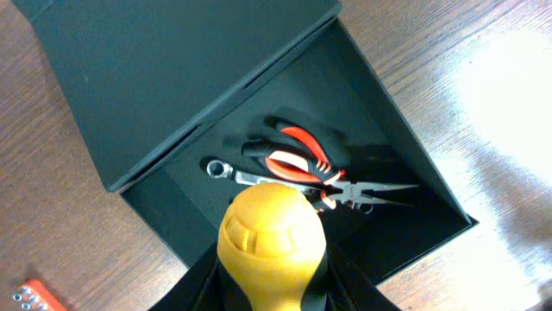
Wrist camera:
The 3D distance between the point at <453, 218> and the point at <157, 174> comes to 0.254 meters.
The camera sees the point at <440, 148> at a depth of 0.273 meters.
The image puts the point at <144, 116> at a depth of 0.196 meters.
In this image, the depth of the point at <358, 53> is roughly 0.181 meters.
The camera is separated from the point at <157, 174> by 0.261 meters.
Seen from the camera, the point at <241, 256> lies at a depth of 0.074 meters.
